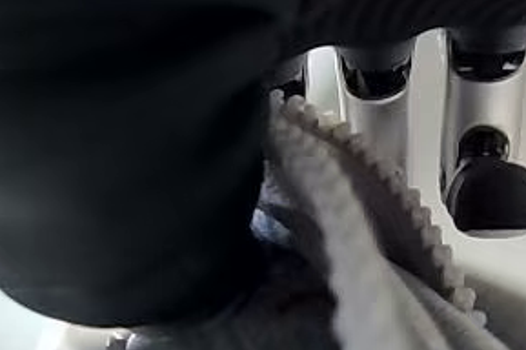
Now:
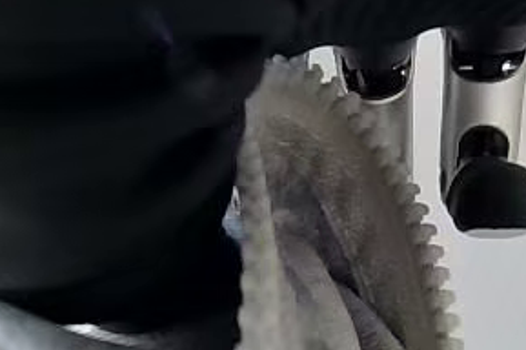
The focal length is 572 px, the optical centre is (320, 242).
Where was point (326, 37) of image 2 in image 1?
on the gripper
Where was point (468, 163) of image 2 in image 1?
on the gripper
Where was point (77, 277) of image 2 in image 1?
on the gripper
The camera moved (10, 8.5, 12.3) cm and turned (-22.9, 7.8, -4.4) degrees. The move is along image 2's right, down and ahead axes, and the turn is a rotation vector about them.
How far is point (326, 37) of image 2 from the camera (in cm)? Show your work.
Same point in image 1: it moves with the camera, so can't triangulate
Estimated depth ≈ 8.8 cm
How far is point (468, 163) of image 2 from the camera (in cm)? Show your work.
Same point in image 1: it moves with the camera, so can't triangulate
Estimated depth ≈ 13.0 cm
